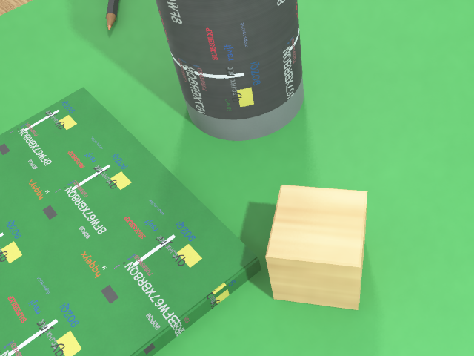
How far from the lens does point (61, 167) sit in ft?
0.893

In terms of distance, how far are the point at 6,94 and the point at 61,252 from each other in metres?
0.141

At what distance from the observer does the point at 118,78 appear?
32.7 cm

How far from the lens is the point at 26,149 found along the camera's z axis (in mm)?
285

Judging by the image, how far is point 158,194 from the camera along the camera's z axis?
0.826 ft

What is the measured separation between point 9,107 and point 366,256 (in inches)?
8.83

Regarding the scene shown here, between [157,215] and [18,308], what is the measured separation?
0.222ft

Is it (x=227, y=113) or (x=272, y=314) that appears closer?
(x=272, y=314)

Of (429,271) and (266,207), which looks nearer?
(429,271)

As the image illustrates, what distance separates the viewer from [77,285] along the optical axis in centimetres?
22.6

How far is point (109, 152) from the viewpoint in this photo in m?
0.274

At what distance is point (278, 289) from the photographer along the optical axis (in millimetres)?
212

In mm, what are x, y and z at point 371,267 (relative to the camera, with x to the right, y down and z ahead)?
(54, 36, 222)

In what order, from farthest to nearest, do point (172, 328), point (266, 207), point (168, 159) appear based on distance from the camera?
point (168, 159), point (266, 207), point (172, 328)

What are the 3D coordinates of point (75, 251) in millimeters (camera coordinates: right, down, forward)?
(-70, 32, 238)

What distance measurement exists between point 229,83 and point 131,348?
0.397ft

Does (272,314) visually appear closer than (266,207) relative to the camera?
Yes

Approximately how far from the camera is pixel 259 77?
250mm

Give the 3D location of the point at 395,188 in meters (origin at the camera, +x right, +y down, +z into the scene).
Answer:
(0.071, 0.004, 0.246)

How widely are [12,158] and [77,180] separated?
0.141ft

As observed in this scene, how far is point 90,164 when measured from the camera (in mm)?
271

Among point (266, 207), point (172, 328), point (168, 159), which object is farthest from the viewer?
point (168, 159)

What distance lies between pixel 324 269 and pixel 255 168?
0.084 metres
